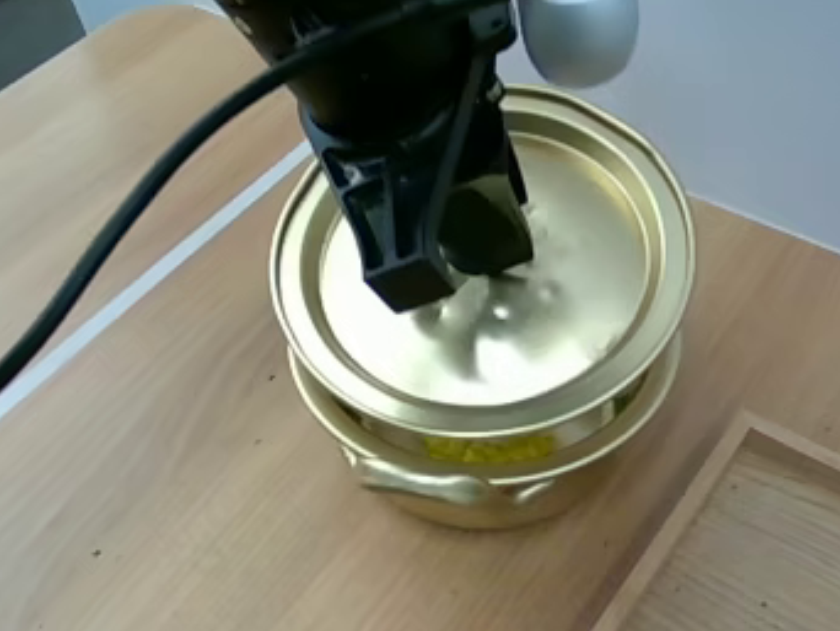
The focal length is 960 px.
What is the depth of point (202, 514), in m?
0.435
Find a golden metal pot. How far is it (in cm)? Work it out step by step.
Pixel: (465, 406)
Opposite edges: (303, 389), (692, 239)
Span in the image = sqrt((692 - 303)^2 + (389 - 239)^2) = 417 px
Physical span ≈ 16.7 cm
Distance = focal length * physical span / span in the image = 960 * 16.7 / 417 = 38.4 cm
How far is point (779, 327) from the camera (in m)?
0.489
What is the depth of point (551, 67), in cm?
24.1
